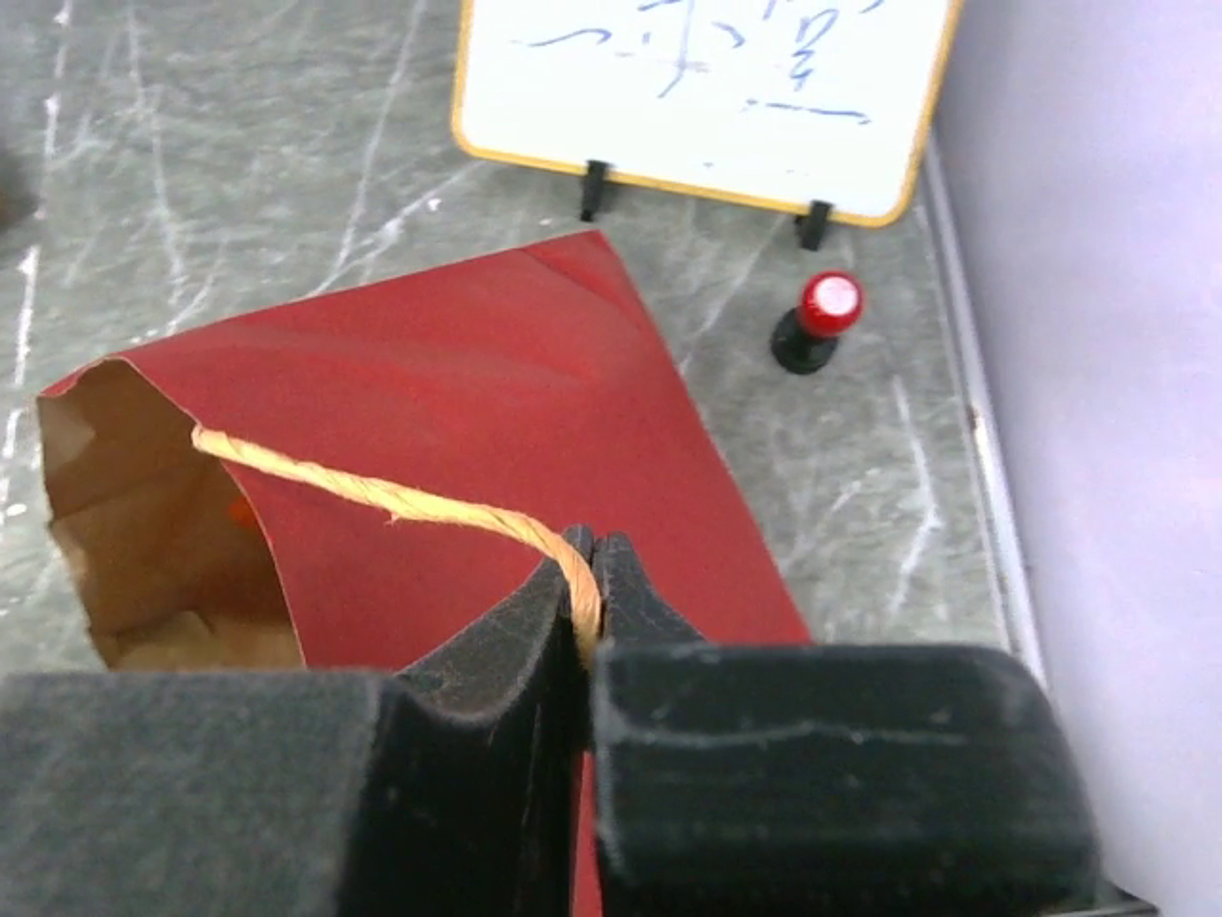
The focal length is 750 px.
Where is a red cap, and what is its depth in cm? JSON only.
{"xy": [821, 316], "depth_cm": 42.3}
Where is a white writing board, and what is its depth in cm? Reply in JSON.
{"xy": [707, 86], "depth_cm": 46.9}
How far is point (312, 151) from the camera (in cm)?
51.3
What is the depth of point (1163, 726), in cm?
39.3
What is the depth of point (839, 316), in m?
0.420
